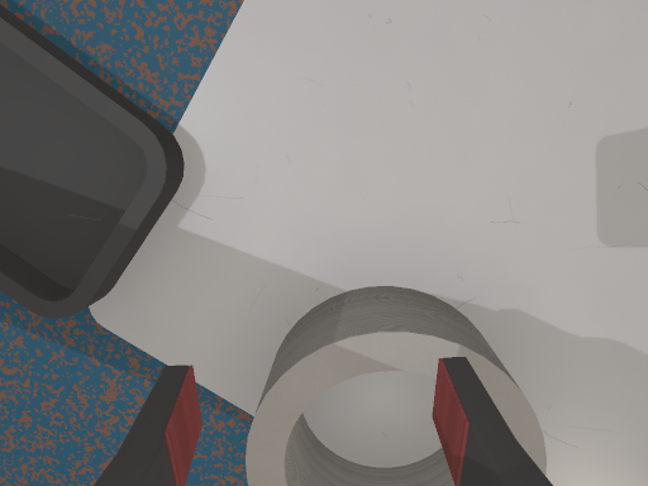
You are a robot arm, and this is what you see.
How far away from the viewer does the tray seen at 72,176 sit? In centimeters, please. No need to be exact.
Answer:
I'd say 18 cm.
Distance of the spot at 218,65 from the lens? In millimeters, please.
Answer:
About 173 mm.
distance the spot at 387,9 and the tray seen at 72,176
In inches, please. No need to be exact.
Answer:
They're about 6 in apart.
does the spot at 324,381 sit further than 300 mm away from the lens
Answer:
nope
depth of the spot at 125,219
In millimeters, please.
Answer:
169 mm from the camera.
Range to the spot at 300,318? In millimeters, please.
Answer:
About 193 mm from the camera.
